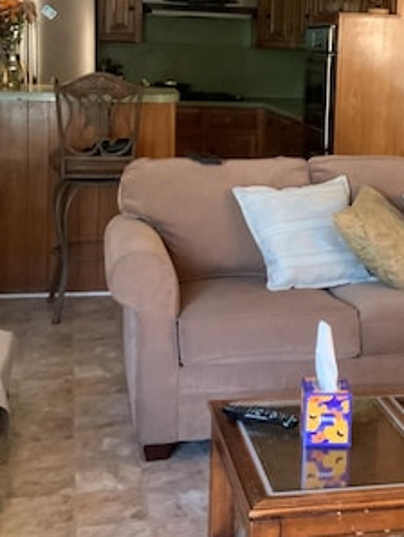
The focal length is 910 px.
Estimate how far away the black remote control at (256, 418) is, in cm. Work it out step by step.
Edges: (222, 410), (299, 420)
Real span across the line of sight ≈ 18.9 cm
Span in pixels = sqrt((299 - 222)^2 + (420 - 410)^2) = 78 px
Depth = focal length * real span / span in pixels = 910 * 18.9 / 78 = 220.5 cm
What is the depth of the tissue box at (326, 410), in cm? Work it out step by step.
Edges: (312, 379), (312, 449)
Real span across the line of sight ≈ 15.9 cm
Span in pixels = 449 - 379 = 70 px
Depth = focal length * real span / span in pixels = 910 * 15.9 / 70 = 206.7 cm
